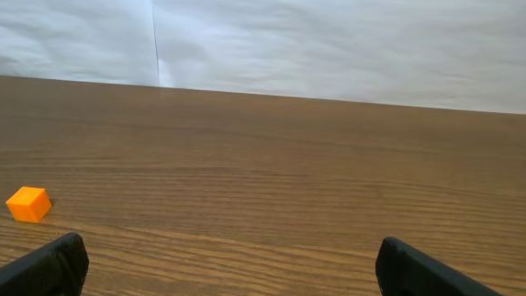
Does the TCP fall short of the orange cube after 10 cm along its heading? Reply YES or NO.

YES

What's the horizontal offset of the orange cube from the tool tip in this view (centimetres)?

Left: 21.3 cm

